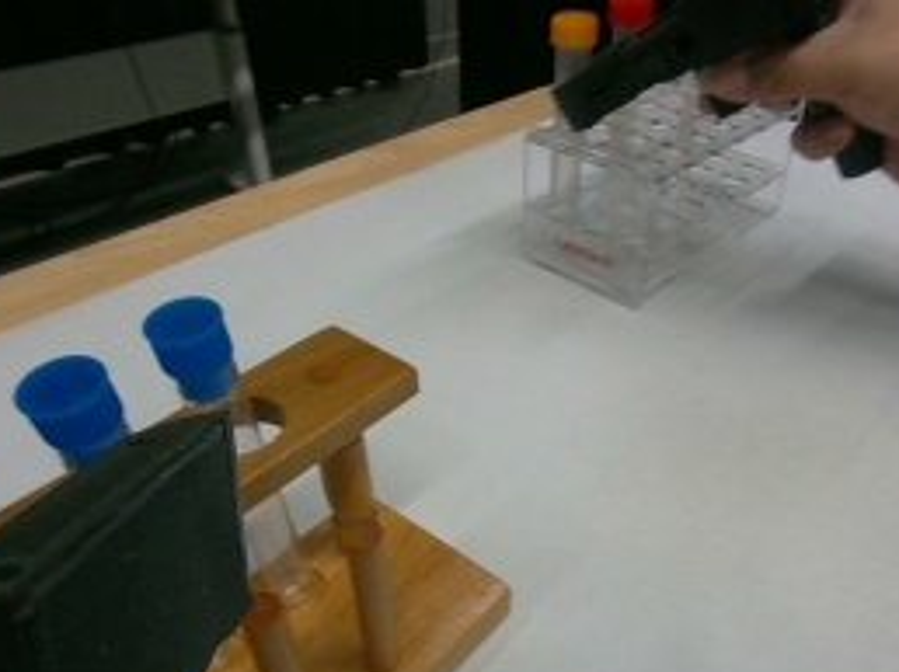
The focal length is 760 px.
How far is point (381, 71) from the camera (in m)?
2.512
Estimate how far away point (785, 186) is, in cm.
51.6
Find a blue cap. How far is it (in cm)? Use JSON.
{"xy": [186, 332], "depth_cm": 15.6}
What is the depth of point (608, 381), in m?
0.346
